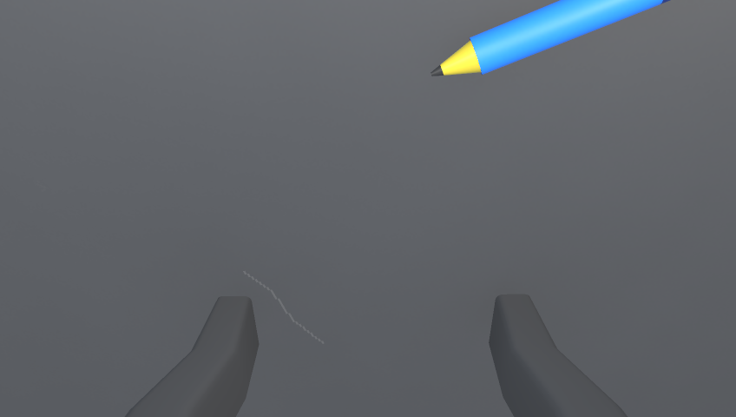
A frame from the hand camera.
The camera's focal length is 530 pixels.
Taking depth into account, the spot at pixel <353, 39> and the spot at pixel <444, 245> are 6.0 centimetres apart.
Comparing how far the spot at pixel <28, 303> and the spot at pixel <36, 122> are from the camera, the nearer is the spot at pixel <36, 122>.
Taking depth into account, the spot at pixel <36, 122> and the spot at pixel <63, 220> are 2.8 centimetres apart.
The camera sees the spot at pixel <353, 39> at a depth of 11.6 centimetres.
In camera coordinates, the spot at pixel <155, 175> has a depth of 13.5 centimetres.
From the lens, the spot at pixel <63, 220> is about 14.3 centimetres away.
